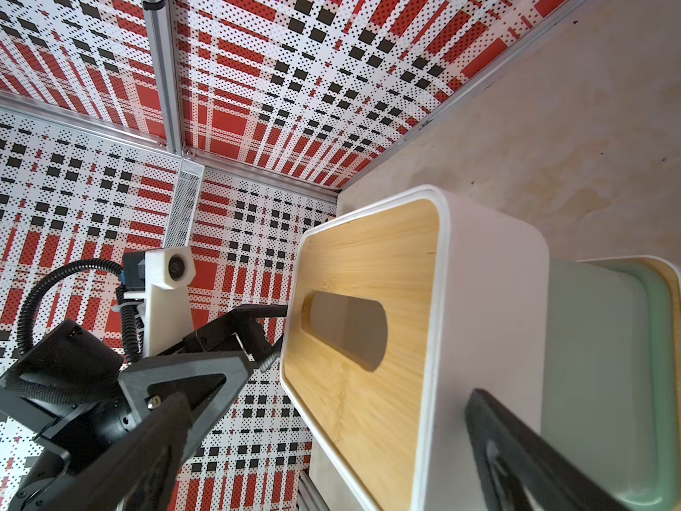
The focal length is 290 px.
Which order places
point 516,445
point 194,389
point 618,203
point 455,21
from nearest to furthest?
1. point 516,445
2. point 194,389
3. point 618,203
4. point 455,21

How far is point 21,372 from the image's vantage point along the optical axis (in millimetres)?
204

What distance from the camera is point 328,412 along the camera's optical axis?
157mm

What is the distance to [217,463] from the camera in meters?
0.675

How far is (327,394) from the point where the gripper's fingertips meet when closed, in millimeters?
71

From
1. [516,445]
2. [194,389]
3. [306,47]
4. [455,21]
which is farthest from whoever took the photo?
[306,47]

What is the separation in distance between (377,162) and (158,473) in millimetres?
701

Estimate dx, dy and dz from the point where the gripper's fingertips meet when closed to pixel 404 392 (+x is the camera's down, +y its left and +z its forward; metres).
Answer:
(-0.001, -0.030, 0.014)

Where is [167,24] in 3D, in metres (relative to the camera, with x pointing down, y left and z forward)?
(-0.288, 0.231, 0.362)

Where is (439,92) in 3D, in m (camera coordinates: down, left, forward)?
(-0.279, -0.180, 0.534)

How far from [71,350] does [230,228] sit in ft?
1.868

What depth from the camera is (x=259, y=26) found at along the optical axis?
1.341 feet

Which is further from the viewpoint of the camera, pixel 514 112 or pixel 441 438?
pixel 514 112

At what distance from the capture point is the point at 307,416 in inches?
6.83

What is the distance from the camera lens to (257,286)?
779mm

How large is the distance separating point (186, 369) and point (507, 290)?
0.182 m

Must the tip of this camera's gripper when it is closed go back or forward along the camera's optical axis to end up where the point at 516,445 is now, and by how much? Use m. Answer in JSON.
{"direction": "back", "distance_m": 0.017}

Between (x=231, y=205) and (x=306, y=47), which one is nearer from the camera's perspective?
(x=306, y=47)

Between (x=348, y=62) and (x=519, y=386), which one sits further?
(x=348, y=62)

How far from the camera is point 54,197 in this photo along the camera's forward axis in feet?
1.938

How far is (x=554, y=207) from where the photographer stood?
323 mm

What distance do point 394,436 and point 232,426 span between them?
0.736 metres

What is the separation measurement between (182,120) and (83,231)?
0.327 meters

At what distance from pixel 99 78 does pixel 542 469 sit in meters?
0.752

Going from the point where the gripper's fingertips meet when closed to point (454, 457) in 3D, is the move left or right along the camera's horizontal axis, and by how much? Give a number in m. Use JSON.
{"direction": "right", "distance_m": 0.044}

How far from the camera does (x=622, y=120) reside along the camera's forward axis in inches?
11.22

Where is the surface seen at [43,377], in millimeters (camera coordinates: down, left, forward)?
(89, 232, 208)
